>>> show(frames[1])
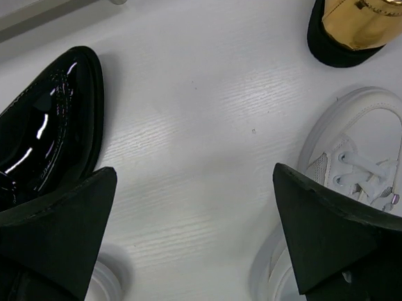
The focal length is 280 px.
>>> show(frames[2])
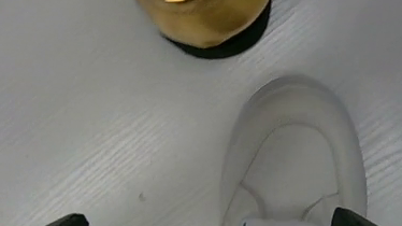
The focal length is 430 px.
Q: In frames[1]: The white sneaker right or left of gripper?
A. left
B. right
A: B
